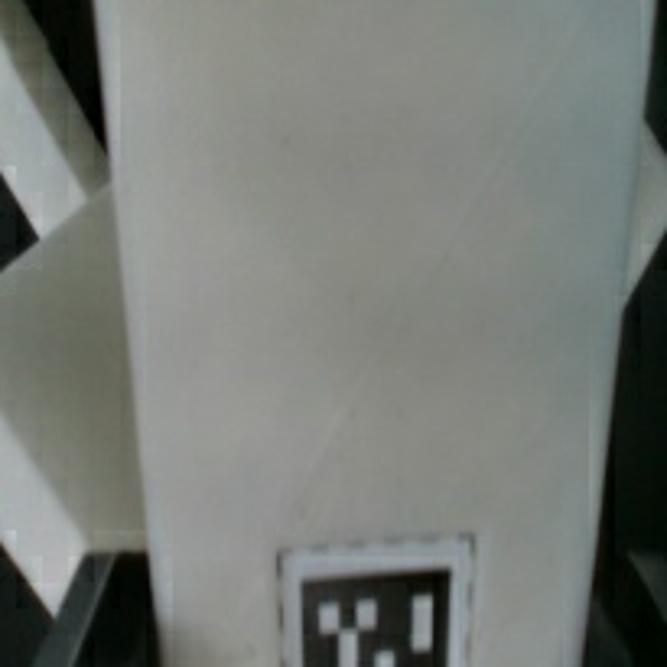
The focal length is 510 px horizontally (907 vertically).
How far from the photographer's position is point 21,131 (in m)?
0.184

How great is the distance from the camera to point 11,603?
10.12 inches

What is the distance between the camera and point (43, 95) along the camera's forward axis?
0.189 m

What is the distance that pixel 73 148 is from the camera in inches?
7.47

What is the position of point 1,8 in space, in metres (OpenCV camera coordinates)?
(-0.122, -0.067, 0.188)

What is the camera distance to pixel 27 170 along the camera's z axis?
0.608 ft

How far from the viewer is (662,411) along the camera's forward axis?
0.840 ft

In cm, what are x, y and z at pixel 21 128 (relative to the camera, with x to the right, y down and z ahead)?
(-11.2, -4.1, 18.4)

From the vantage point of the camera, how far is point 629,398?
9.97 inches

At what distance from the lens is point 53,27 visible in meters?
0.205

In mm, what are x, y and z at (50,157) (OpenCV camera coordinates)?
(-102, -36, 185)

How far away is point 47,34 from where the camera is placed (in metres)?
0.204
